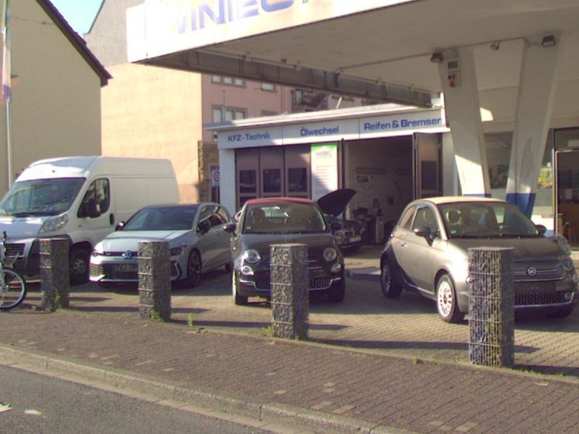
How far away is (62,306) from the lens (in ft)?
35.6

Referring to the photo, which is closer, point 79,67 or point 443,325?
point 443,325

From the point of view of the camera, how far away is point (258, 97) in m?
44.7

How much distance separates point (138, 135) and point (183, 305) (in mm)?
35246

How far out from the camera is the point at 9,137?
3222cm

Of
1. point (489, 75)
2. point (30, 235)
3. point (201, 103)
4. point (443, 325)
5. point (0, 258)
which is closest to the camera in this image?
point (443, 325)

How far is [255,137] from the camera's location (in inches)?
947

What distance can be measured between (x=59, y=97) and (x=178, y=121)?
9095 mm

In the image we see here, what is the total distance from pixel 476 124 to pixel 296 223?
12.1ft

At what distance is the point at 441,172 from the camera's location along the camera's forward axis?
19907 millimetres

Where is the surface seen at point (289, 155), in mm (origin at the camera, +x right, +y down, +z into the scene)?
(19, -1943, 23462)

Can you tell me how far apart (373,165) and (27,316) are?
15.6m

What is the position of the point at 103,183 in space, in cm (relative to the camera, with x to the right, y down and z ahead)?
(-363, -64, 1422)

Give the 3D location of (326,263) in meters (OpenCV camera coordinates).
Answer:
(0.53, 0.63, 10.14)

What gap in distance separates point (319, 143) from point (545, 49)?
1139 cm

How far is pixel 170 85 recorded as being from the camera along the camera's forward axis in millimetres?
42646

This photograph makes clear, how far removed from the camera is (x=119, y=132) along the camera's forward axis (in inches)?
1808

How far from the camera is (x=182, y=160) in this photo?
42.1 meters

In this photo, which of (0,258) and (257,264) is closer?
(257,264)

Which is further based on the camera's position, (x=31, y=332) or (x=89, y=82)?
(x=89, y=82)

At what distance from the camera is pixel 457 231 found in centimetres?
910

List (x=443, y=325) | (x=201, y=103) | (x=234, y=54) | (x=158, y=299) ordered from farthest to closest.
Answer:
(x=201, y=103), (x=234, y=54), (x=158, y=299), (x=443, y=325)

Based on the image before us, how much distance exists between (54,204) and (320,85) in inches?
238
